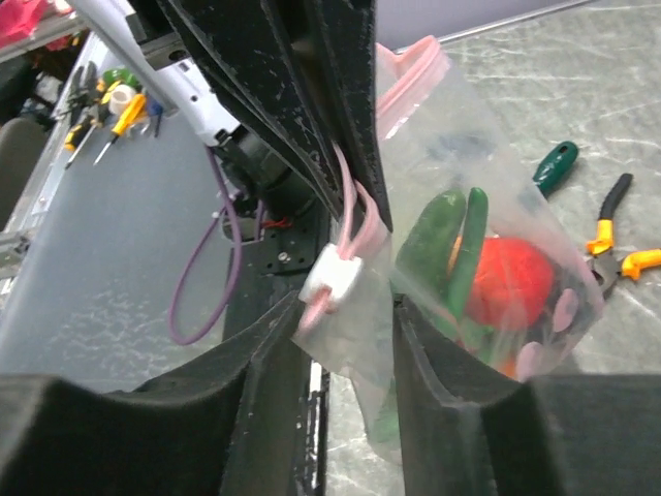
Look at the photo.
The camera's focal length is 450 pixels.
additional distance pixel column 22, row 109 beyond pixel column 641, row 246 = 1.194 metres
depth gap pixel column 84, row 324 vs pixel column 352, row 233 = 0.458 metres
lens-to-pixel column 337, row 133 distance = 0.128 metres
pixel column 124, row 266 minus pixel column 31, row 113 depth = -0.979 metres
